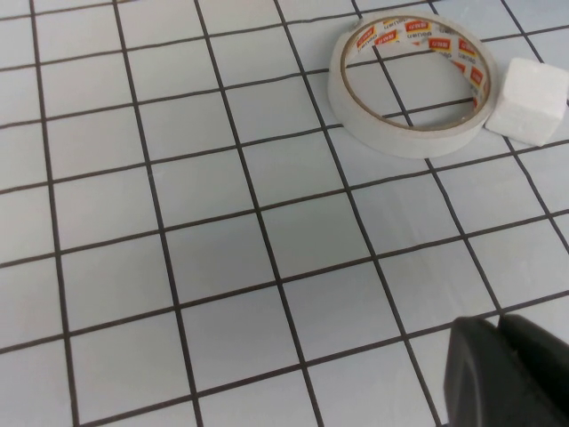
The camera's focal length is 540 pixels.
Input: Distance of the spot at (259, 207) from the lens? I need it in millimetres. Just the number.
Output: 302
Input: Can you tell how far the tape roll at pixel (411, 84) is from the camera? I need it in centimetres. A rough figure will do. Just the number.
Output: 36
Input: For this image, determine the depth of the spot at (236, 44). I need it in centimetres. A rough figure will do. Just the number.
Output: 36
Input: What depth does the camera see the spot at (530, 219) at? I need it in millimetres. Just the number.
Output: 312
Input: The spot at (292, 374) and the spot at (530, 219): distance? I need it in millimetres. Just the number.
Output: 165
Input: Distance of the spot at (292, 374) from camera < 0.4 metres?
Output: yes
